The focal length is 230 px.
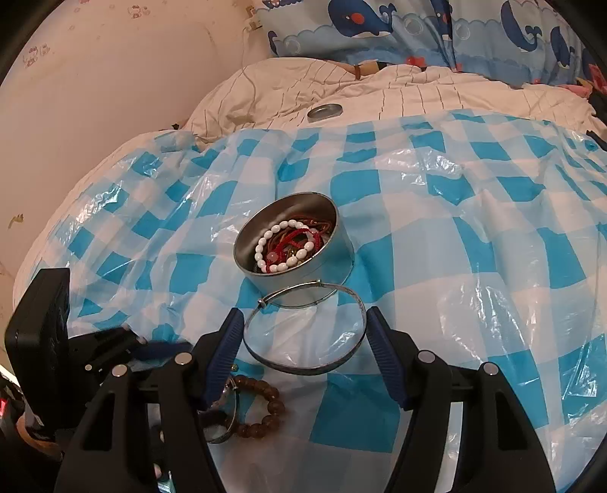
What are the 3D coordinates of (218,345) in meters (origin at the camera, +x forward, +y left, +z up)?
(0.085, 0.035, -0.037)

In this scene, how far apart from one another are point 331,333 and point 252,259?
4.12 inches

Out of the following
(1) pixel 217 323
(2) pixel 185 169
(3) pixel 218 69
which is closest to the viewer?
(1) pixel 217 323

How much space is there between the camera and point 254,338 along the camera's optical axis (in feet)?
0.61

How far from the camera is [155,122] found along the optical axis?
0.66 metres

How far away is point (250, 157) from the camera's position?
0.32m

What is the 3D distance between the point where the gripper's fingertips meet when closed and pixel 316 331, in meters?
0.05

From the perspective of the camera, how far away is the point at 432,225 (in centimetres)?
16.1

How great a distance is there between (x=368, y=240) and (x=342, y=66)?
2.943 feet

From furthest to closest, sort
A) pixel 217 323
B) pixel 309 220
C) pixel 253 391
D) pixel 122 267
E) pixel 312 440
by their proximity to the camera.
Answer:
1. pixel 122 267
2. pixel 309 220
3. pixel 217 323
4. pixel 253 391
5. pixel 312 440

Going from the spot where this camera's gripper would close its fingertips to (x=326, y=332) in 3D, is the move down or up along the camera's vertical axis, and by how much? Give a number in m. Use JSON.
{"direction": "down", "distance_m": 0.022}

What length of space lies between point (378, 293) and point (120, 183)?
504 millimetres

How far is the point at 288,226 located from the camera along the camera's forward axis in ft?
0.80

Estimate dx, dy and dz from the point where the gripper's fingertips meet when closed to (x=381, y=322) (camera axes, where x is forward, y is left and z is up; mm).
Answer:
(-28, -34, 5)

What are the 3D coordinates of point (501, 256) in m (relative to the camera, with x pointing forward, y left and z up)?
(0.137, -0.157, -0.001)

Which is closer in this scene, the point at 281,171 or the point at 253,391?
the point at 253,391

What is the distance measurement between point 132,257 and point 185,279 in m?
0.16

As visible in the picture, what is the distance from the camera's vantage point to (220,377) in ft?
0.26

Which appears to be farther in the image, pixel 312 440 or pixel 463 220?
pixel 463 220

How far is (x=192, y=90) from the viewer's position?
74.9 cm

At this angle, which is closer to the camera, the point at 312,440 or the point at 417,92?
the point at 312,440

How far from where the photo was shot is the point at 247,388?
0.15 meters

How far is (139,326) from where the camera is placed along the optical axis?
229mm

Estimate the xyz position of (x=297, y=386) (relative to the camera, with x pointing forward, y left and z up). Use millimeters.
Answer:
(147, 5, -93)

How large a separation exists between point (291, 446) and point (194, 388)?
9.5 centimetres

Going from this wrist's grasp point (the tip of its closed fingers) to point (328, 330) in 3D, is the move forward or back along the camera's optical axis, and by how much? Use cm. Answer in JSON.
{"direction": "forward", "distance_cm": 4.2}

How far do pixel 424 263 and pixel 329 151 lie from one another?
0.28 m
